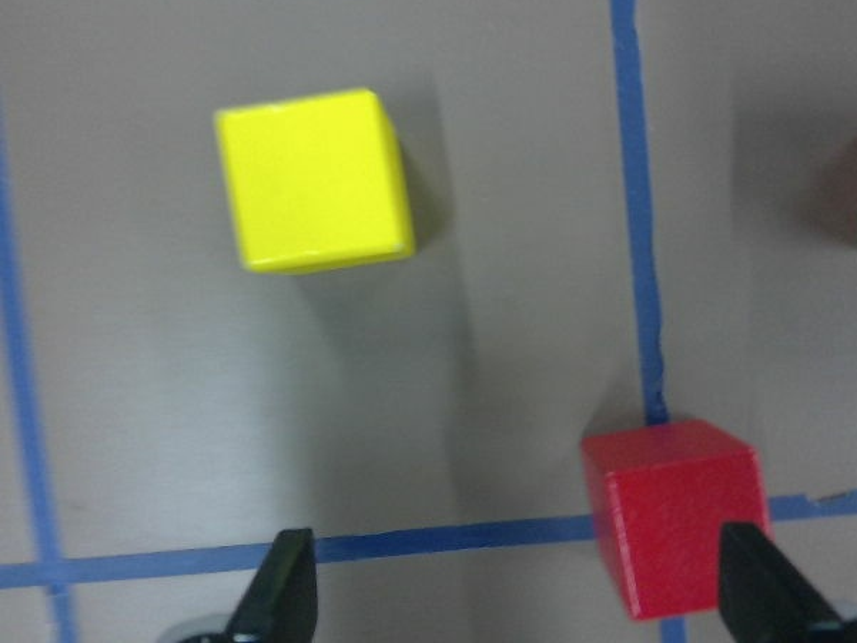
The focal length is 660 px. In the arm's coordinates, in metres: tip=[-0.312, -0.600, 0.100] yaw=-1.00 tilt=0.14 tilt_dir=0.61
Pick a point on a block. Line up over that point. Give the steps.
Block: pixel (666, 482)
Spot straight below the gripper: (496, 459)
Offset right in the image ≈ 0.052 m
Offset up in the image ≈ 0.001 m
Image right, in the arm's axes = (cos(yaw), sin(yaw)) = (cos(-1.00), sin(-1.00)) = (0.540, -0.841)
Image up, in the arm's axes = (-sin(yaw), cos(yaw)) = (0.841, 0.540)
Move = offset right × image right + offset up × image up = 0.052 × (0.540, -0.841) + 0.001 × (0.841, 0.540) = (0.029, -0.043) m
Goal = tip + move = (-0.312, -0.600) + (0.029, -0.043) = (-0.283, -0.643) m
Distance to move = √(0.029² + (-0.043)²) = 0.052 m
Lined up before moving (within 0.02 m)? 0.052 ≥ 0.02, so no
